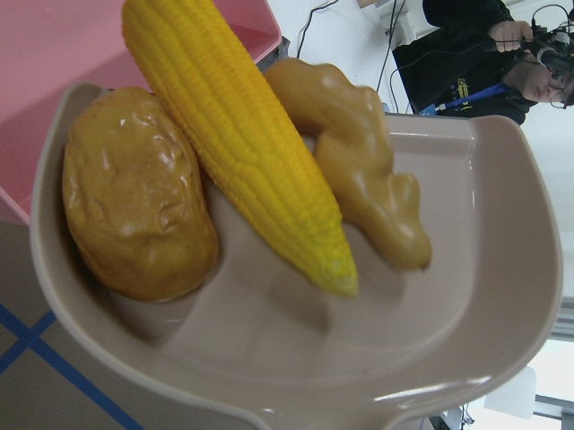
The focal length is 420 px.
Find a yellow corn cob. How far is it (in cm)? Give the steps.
Location: (243, 142)
Edge pixels: (205, 170), (288, 116)
Apparent span = √((288 - 205)² + (170 - 116)²) = 99 px
Physical span ≈ 4.4 cm
Depth = focal length · physical span / apparent span = 420 · 4.4 / 99 = 18.7 cm
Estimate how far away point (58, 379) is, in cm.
35.0
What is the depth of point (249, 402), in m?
0.18
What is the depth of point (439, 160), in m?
0.23
